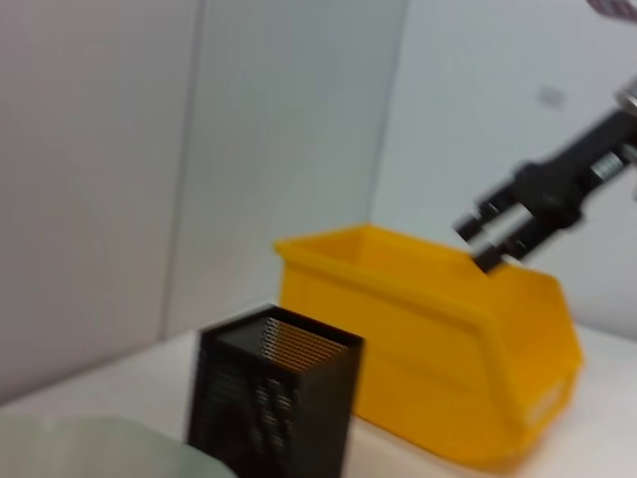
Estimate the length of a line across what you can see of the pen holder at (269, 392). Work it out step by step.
Physical size ≈ 9.2 cm
Opposite edges: (193, 382), (352, 405)
Apparent size = √((352 − 193)² + (405 − 382)²) = 161 px
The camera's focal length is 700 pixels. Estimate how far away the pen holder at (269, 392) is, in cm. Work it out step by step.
Depth = focal length × physical size / apparent size = 700 × 9.2 / 161 = 40.0 cm
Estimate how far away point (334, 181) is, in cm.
86.5
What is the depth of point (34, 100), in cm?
47.9
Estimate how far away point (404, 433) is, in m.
0.521
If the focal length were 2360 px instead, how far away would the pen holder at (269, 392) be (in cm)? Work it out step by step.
Depth = focal length × physical size / apparent size = 2360 × 9.2 / 161 = 134.9 cm
